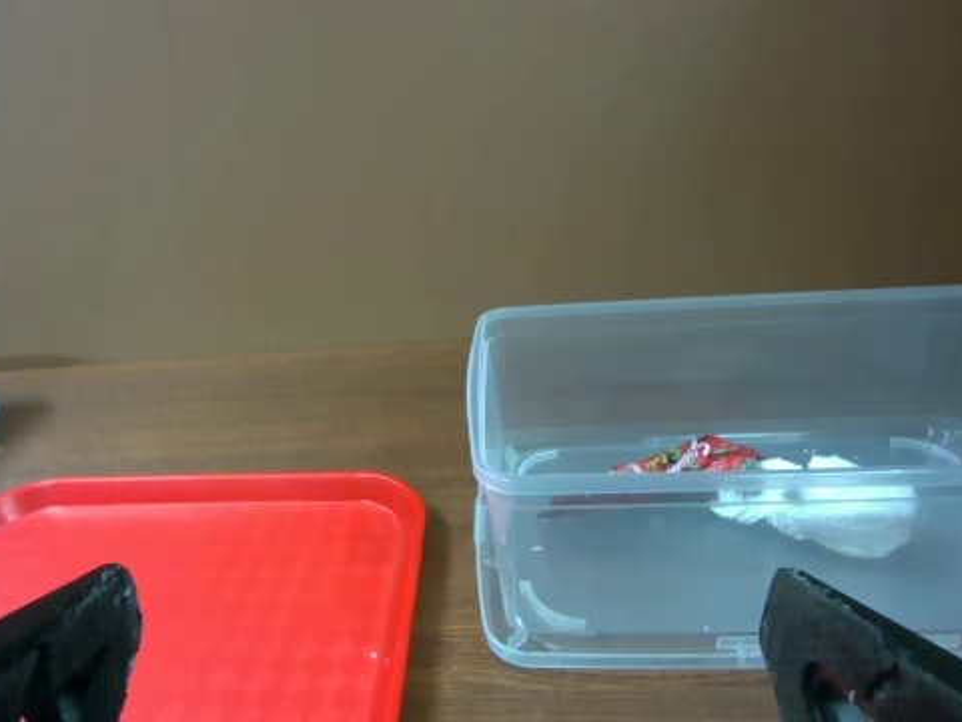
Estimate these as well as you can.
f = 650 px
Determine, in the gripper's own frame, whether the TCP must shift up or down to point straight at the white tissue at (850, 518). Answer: Shift down.
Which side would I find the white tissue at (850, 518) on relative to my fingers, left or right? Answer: Easy: right.
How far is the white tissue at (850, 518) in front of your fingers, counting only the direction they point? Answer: I'd say 190 millimeters.
